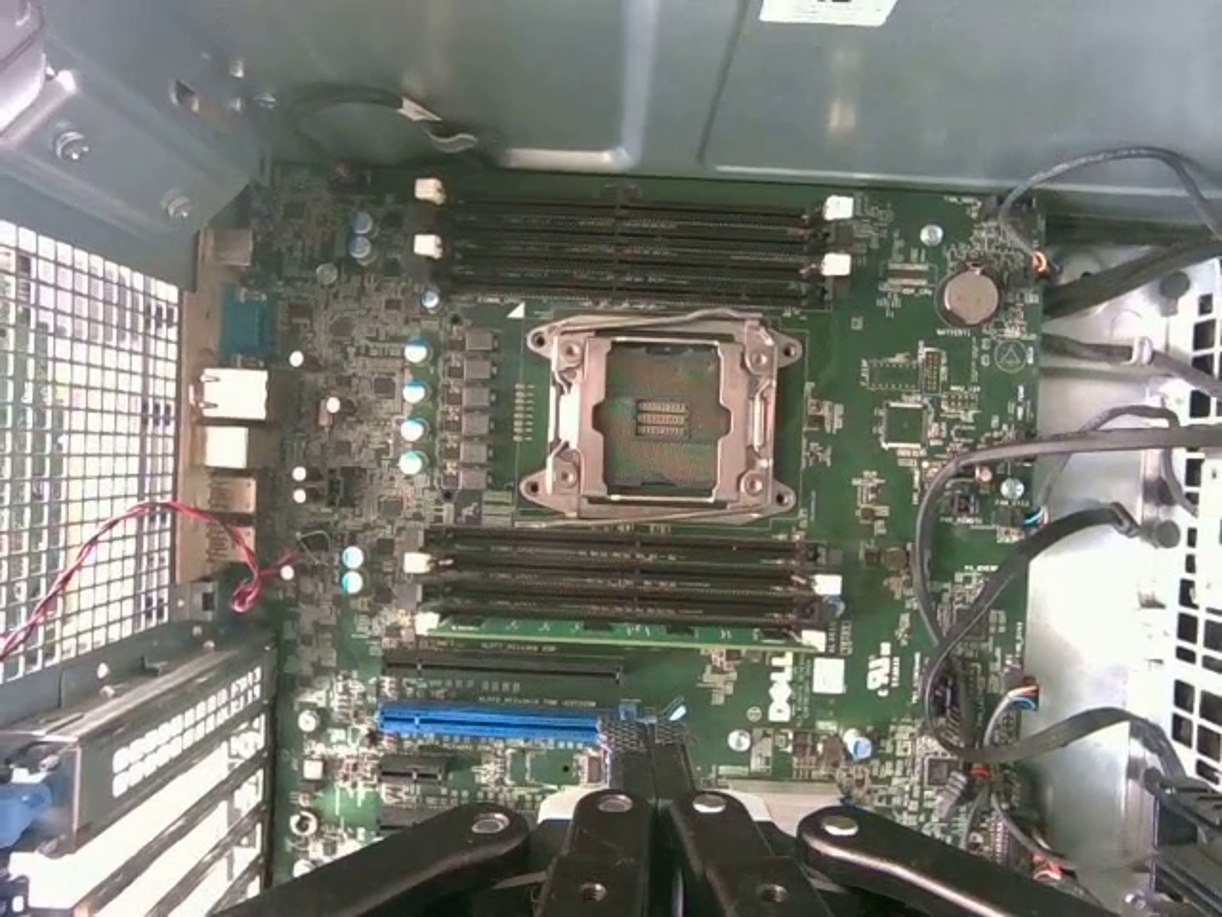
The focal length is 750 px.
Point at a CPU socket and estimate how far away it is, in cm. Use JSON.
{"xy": [663, 400], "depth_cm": 28.7}
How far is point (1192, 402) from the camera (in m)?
0.294
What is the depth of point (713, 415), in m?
0.286
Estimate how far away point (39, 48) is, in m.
0.155
